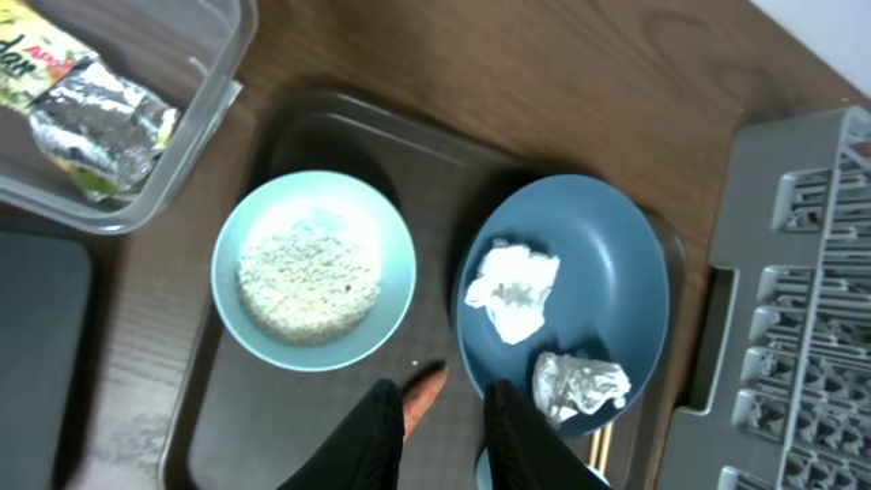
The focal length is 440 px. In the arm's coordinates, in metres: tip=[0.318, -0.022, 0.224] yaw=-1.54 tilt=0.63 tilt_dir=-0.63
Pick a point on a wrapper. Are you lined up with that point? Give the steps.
Wrapper: pixel (87, 89)
Going straight down, the gripper lands at: (303, 304)
Gap right in the image: about -0.120 m
Gap up in the image: about 0.125 m
Image right, in the arm's axes = (cos(yaw), sin(yaw)) = (cos(-1.54), sin(-1.54)) = (0.031, -1.000)
Image up, in the arm's axes = (-sin(yaw), cos(yaw)) = (1.000, 0.031)
Move = gap right * image right + gap up * image up = -0.120 * (0.031, -1.000) + 0.125 * (1.000, 0.031) = (0.121, 0.124) m
New position = tip + move = (0.318, -0.022) + (0.121, 0.124) = (0.439, 0.102) m
Length of the move = sqrt(0.121^2 + 0.124^2) = 0.173 m
Lined up (within 0.02 m)? 0.173 >= 0.02, so no
